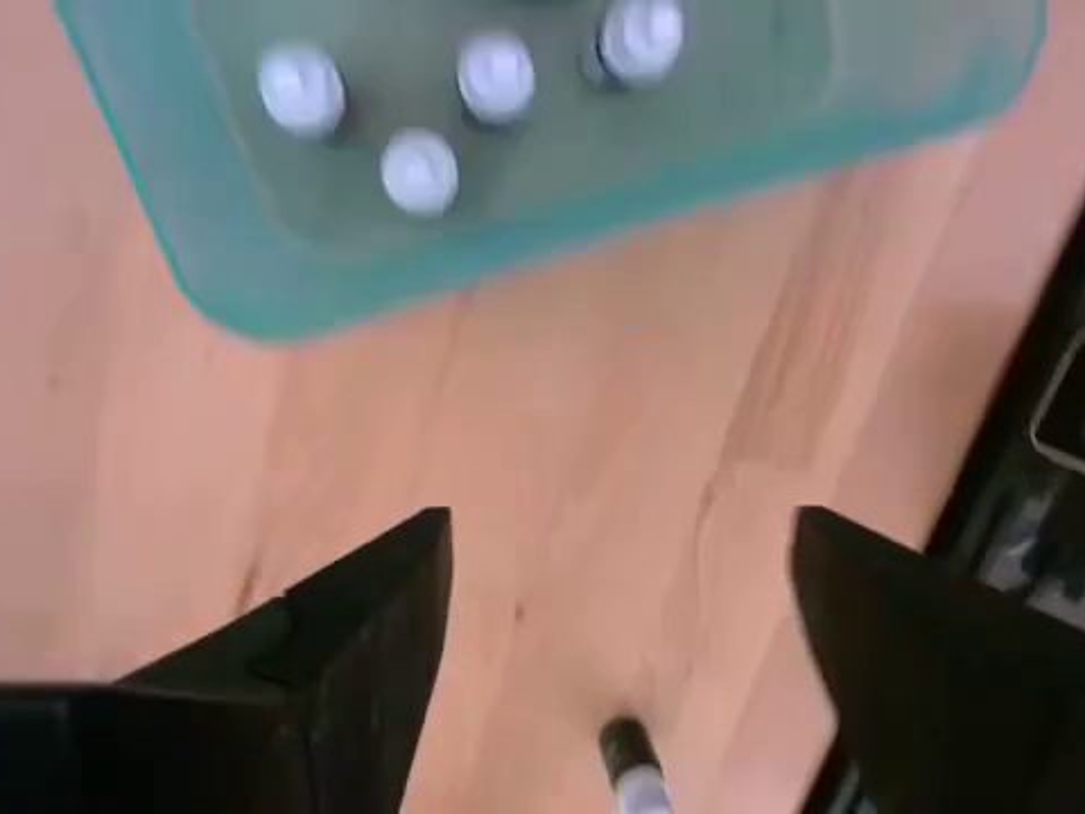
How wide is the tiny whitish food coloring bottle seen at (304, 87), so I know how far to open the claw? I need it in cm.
Approx. 1.8 centimetres
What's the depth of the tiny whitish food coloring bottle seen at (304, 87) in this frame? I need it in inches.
Approx. 6.2 inches
